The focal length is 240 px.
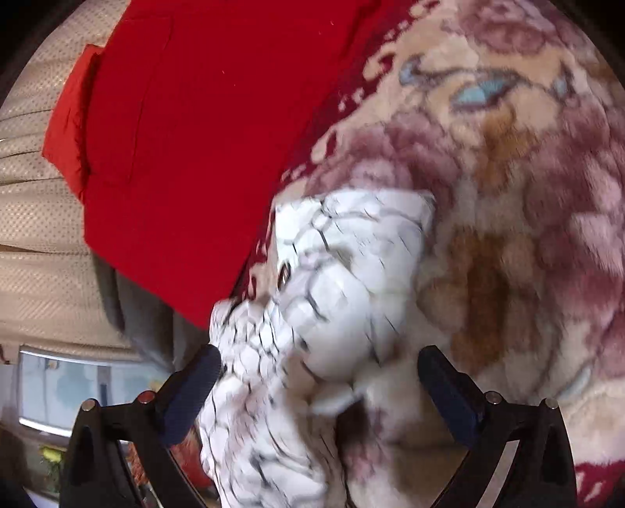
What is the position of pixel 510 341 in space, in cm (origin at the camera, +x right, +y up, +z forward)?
(8.6, -3.0, 7.7)

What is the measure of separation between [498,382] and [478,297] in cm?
4.3

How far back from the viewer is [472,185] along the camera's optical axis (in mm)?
100

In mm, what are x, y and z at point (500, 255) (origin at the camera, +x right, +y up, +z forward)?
(84, 9, 85)

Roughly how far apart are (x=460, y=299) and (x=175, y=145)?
43.5 cm

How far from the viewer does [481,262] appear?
9.6 centimetres

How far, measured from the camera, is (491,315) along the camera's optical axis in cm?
8.8

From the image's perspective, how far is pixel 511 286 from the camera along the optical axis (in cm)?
8.0

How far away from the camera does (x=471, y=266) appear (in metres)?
0.100

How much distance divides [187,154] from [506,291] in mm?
433

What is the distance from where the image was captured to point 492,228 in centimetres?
8.9

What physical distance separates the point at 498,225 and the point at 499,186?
21 mm

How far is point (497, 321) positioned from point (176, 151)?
0.453 metres

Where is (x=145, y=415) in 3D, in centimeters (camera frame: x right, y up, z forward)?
(-5.7, -4.7, 5.4)

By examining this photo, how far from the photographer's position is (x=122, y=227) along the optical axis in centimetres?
36.0

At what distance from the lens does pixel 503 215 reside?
0.277 ft

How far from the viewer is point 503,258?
0.275ft
